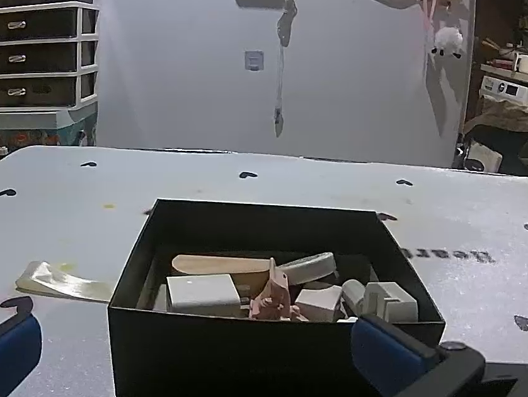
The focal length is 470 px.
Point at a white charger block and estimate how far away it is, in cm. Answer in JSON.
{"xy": [202, 293], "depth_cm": 34.4}
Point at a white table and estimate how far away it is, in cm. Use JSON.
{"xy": [70, 214], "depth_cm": 54.9}
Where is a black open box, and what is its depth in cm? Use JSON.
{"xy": [275, 353], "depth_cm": 25.2}
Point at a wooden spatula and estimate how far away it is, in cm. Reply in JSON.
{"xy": [219, 265], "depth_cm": 39.2}
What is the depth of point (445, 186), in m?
0.69
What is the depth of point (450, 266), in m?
0.45
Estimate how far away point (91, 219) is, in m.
0.54
